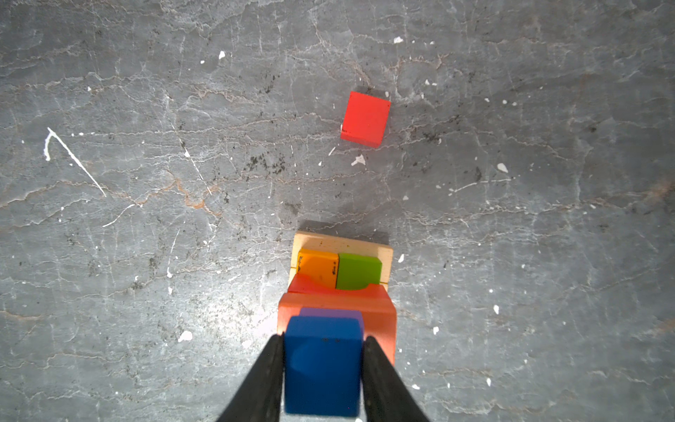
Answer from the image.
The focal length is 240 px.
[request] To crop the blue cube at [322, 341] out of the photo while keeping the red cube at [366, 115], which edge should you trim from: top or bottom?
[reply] bottom
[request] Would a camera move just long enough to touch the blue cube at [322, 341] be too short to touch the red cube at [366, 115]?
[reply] yes
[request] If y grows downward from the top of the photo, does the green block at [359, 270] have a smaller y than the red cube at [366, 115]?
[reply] no
